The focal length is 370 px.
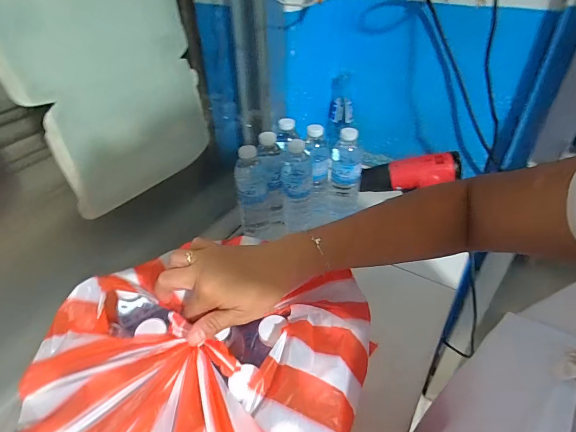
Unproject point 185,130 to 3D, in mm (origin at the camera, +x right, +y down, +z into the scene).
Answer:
(-157, -132, 561)

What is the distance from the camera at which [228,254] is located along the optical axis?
372 mm

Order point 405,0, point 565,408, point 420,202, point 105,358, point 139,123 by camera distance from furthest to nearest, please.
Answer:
point 405,0 > point 139,123 > point 420,202 > point 105,358 > point 565,408

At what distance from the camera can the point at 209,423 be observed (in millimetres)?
304

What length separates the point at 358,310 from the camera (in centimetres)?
38.6

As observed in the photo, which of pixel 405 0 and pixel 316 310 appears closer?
pixel 316 310

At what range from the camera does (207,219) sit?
2.695 feet

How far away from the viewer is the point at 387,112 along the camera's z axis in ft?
2.82

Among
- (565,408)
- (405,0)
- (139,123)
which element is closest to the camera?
(565,408)

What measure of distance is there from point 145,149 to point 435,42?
589 mm

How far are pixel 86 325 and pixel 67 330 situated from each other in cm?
1.6

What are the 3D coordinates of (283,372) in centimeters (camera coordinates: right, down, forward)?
(-0.4, 13.8, 32.4)

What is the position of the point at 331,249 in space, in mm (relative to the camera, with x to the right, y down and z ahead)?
(44, 34, 367)

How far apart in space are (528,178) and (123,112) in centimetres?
46.5

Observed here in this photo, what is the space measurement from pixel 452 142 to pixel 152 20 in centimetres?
64.0

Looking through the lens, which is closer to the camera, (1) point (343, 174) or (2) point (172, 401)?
(2) point (172, 401)

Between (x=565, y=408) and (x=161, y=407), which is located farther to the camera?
(x=161, y=407)

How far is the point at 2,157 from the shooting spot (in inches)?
22.85

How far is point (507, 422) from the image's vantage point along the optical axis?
235mm

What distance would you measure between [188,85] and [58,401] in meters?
0.42

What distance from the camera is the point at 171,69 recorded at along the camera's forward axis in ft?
1.66

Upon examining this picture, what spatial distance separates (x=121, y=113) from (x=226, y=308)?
30.0 centimetres

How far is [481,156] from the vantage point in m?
0.79
